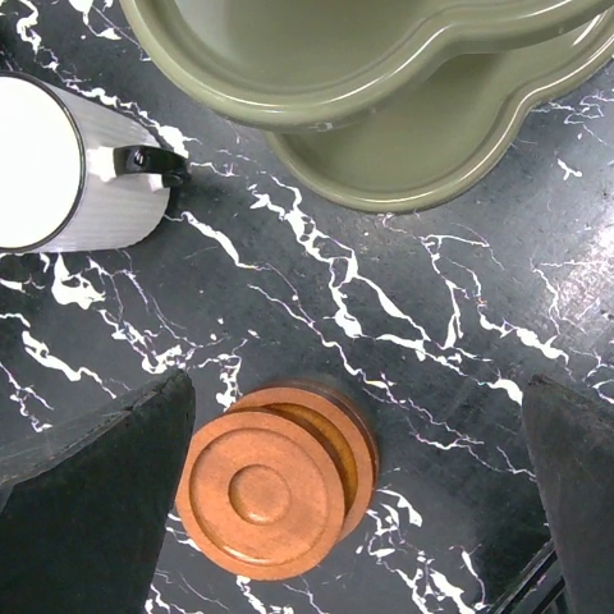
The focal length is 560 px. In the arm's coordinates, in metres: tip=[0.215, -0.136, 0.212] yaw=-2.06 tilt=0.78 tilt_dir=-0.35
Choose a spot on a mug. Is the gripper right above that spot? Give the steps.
Mug: pixel (53, 173)
Where the gripper would land: (402, 305)
Offset right in the picture ~ -0.165 m
Offset up in the picture ~ 0.071 m
Picture right, in the arm's axes = (cos(yaw), sin(yaw)) = (cos(-2.06), sin(-2.06)) = (-0.470, -0.883)
Picture up, in the arm's axes = (-sin(yaw), cos(yaw)) = (0.883, -0.470)
Move = offset right * picture right + offset up * picture up = -0.165 * (-0.470, -0.883) + 0.071 * (0.883, -0.470) = (0.140, 0.112) m
Goal = tip + move = (0.215, -0.136) + (0.140, 0.112) = (0.355, -0.024) m
Distance to move = sqrt(0.140**2 + 0.112**2) = 0.179 m
Lined up (within 0.02 m)? 0.179 >= 0.02, so no
